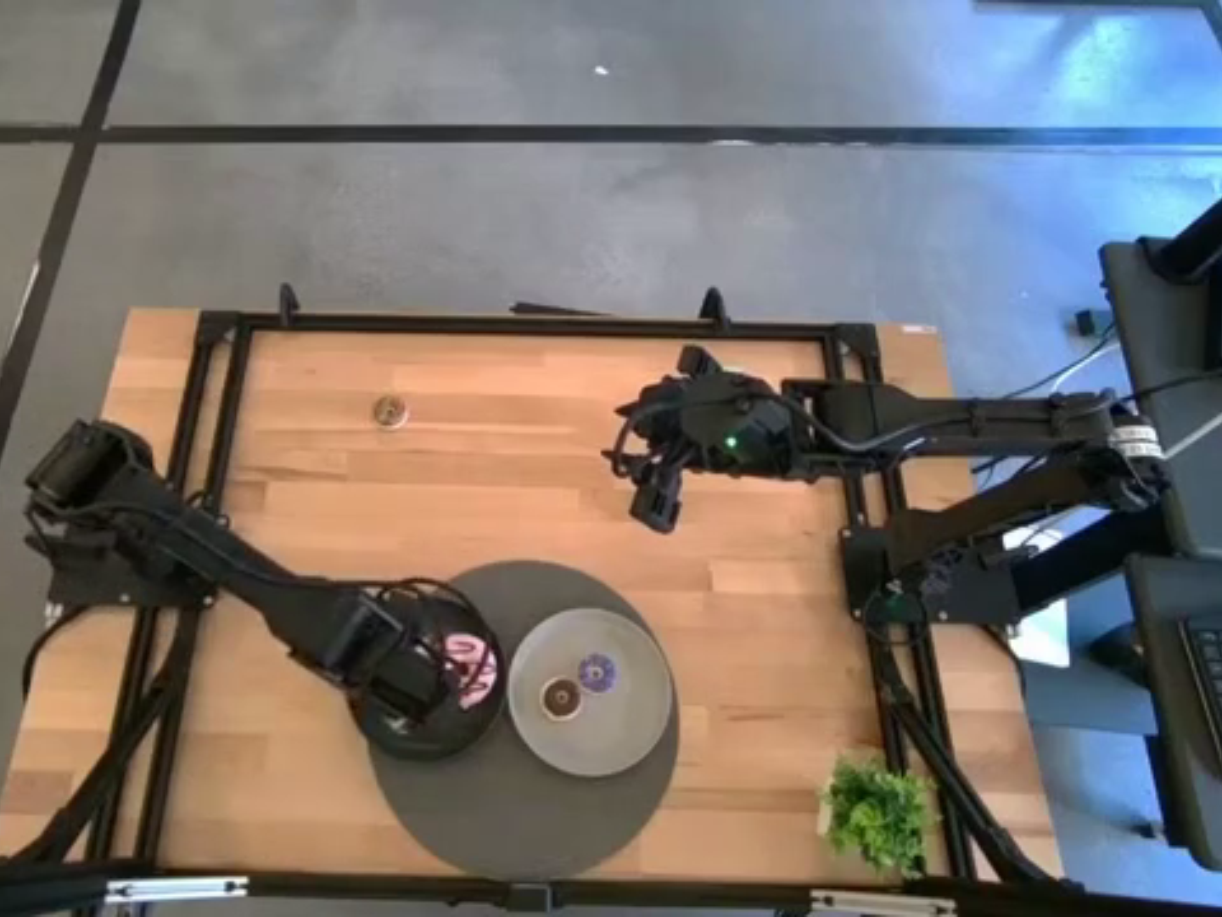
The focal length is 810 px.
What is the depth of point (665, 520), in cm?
76.5
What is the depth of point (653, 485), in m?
0.76
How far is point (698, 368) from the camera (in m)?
0.78
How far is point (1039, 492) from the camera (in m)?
0.76
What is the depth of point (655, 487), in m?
0.76
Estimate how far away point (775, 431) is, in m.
0.67
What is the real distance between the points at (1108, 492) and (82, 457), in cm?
85.7
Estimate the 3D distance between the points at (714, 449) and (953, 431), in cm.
19.2
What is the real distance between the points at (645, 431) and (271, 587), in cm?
34.8
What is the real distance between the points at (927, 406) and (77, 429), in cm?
70.9
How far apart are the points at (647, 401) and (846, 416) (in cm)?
16.8
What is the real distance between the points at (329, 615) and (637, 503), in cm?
29.5
